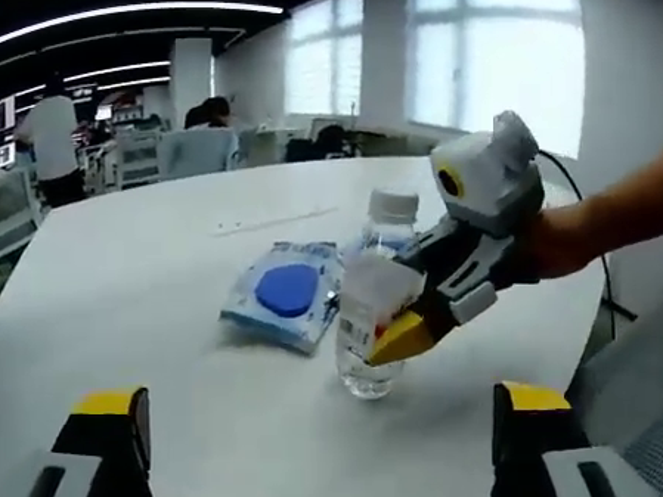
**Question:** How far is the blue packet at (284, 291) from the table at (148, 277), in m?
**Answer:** 0.218 metres

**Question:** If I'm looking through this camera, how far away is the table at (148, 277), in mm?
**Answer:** 412 millimetres

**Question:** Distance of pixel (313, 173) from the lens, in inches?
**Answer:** 42.6 inches

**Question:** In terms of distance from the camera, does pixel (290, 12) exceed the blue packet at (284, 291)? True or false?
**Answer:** true

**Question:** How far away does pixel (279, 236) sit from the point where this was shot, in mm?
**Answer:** 566 millimetres

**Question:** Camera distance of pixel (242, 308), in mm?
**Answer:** 342 millimetres

